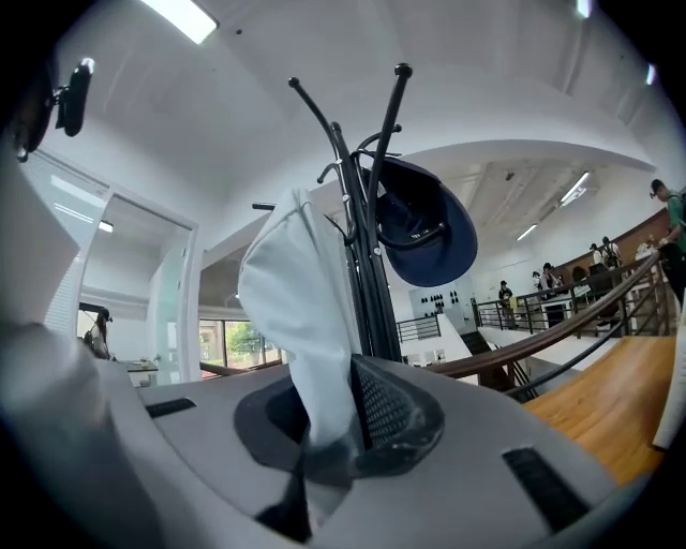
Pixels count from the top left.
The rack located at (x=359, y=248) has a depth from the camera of 0.7 ft.
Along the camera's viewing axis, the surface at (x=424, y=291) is 20.1 ft out.
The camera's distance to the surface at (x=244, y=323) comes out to 16.3 ft.
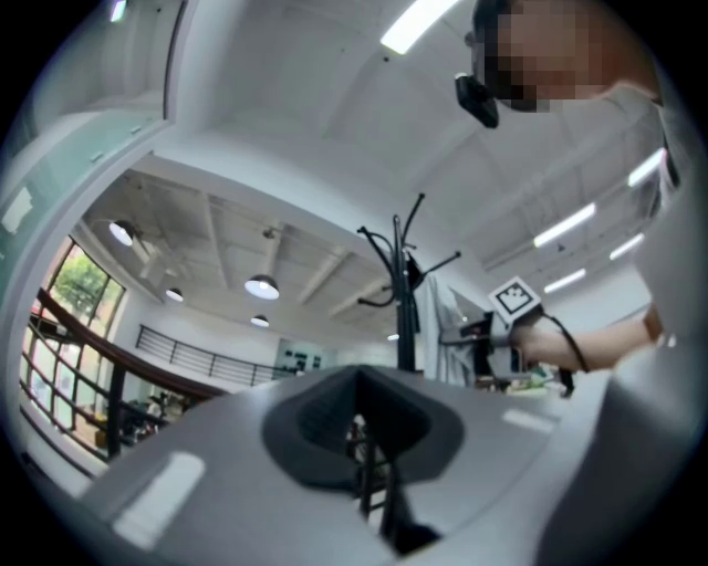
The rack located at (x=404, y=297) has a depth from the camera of 1.5 ft.
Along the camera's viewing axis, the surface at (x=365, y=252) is 4.7 ft out.
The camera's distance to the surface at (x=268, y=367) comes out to 15.3 ft.
